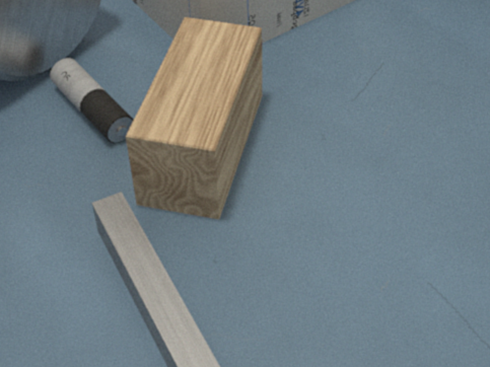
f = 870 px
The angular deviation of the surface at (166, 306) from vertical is 90 degrees.
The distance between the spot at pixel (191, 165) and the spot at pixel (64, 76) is 10 centimetres.
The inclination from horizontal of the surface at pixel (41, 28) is 90 degrees.
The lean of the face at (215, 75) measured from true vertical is 90 degrees.
